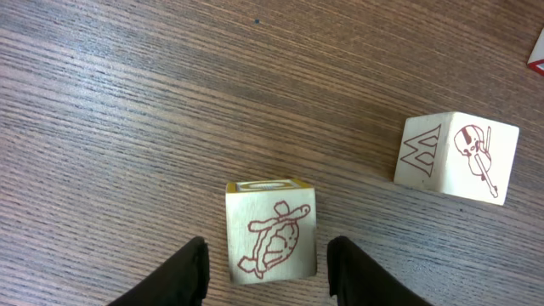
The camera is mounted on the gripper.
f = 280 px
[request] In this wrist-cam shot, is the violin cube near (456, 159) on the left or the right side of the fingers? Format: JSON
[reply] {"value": "right"}
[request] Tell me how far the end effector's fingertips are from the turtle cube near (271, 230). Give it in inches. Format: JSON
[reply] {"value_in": 0.4}
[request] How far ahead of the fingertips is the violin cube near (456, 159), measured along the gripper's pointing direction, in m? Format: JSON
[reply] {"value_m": 0.019}
